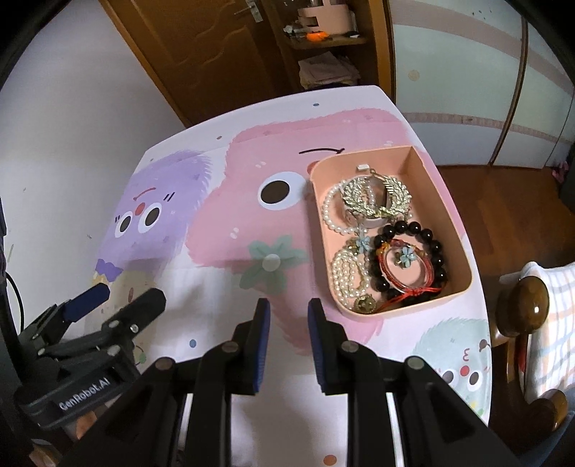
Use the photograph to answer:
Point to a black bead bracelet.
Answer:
[428,234]

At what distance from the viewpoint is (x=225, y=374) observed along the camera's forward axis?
0.211 ft

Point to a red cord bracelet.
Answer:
(410, 280)

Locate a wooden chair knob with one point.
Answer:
(527, 302)

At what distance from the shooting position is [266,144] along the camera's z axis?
0.35 metres

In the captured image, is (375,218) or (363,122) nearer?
(375,218)

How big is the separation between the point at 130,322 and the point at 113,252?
0.38 metres

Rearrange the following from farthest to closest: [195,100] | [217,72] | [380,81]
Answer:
1. [195,100]
2. [217,72]
3. [380,81]

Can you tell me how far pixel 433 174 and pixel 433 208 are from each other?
87 millimetres

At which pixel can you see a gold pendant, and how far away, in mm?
(364, 304), 196 mm

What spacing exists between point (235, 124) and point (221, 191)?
20.4 cm

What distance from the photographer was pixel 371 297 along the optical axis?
19.8 centimetres

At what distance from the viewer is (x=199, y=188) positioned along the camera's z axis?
34.8 cm

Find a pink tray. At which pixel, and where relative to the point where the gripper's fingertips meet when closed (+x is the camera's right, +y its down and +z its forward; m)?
(432,200), offset (0.152, -0.086, 0.065)

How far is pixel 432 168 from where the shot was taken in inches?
9.77

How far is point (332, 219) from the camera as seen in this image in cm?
24.8

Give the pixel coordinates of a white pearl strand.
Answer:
(332, 212)

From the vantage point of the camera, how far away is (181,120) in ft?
4.38

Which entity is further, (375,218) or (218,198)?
(218,198)

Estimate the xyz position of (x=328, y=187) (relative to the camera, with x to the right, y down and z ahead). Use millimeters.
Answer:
(50, -75, 267)

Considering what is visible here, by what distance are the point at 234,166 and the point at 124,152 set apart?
1.04 metres

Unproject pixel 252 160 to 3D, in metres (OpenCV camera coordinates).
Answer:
(-0.059, -0.143, 0.342)

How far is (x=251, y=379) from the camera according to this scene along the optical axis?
0.07 m
